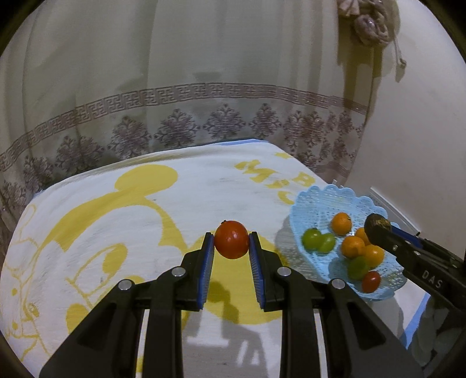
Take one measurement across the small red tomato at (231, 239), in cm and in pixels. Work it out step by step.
True size ≈ 2.7 cm
Opposite edges: (231, 220), (231, 259)
Apparent size = 259 - 220 = 39 px
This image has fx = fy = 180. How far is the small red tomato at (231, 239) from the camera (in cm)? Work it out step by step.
Depth = focal length × true size / apparent size = 180 × 2.7 / 39 = 12.5 cm
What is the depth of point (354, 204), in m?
0.275
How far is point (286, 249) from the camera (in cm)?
24.6
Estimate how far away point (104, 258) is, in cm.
21.0
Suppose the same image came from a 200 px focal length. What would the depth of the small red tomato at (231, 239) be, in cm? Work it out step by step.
Depth = focal length × true size / apparent size = 200 × 2.7 / 39 = 13.8 cm
